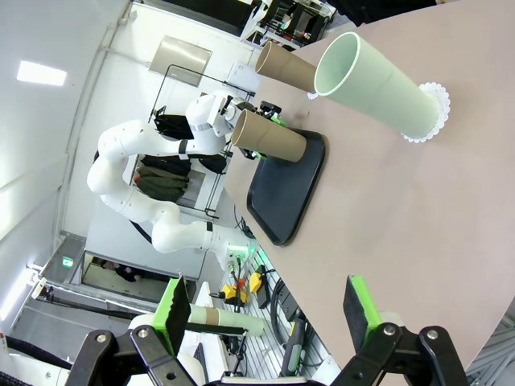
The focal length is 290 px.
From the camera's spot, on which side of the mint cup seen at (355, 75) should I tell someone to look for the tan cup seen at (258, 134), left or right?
left
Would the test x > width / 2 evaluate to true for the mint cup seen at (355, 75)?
yes
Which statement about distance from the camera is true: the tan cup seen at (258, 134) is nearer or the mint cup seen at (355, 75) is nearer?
the mint cup is nearer
